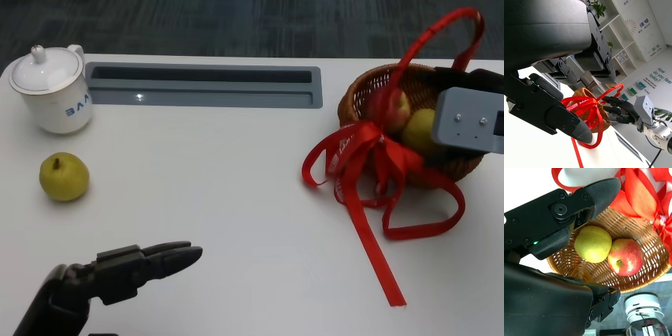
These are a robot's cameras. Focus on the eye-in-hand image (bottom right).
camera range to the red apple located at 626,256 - 21.7 centimetres.
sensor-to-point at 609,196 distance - 9.6 centimetres.
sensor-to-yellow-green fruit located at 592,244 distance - 21.6 centimetres.
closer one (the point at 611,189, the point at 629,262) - The point at 611,189.
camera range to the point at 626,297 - 156.1 centimetres.
